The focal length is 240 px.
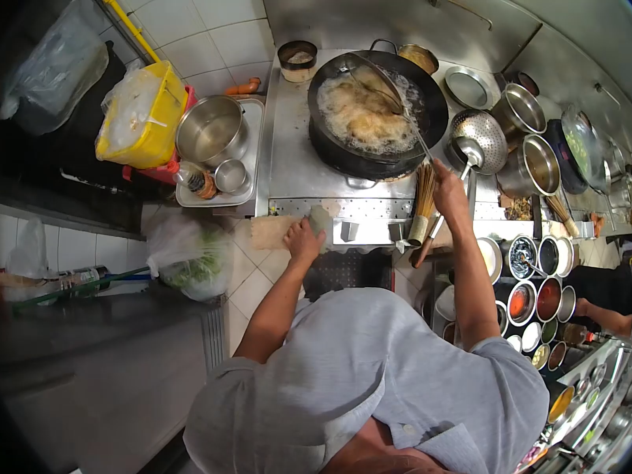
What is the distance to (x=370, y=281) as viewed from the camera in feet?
4.567

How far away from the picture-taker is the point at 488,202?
29.51 inches

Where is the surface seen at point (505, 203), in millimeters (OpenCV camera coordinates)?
(749, -122, 736)

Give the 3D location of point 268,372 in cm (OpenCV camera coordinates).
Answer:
(-5.7, 15.9, 24.9)

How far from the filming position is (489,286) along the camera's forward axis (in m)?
0.375

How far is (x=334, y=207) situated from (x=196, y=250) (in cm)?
79.9

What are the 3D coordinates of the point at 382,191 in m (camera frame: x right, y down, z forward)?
(0.225, -0.153, 0.795)

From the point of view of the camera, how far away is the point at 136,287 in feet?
3.915

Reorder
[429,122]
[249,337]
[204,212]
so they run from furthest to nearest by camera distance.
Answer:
[204,212] > [429,122] > [249,337]

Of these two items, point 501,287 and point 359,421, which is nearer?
point 359,421

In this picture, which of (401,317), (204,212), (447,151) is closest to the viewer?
(401,317)

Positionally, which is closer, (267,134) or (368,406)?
(368,406)

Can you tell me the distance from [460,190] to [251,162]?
70.5 centimetres

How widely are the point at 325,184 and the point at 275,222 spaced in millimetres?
211

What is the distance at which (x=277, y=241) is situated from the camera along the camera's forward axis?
769 millimetres

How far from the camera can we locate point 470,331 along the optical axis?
387 mm

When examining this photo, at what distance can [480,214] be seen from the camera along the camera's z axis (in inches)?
29.57

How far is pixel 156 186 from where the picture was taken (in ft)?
4.685

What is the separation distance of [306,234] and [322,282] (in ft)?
2.685

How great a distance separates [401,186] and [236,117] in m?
0.679

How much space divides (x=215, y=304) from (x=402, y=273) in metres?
1.174

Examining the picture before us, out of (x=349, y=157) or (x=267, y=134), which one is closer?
(x=349, y=157)

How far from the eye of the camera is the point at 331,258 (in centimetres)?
144.3
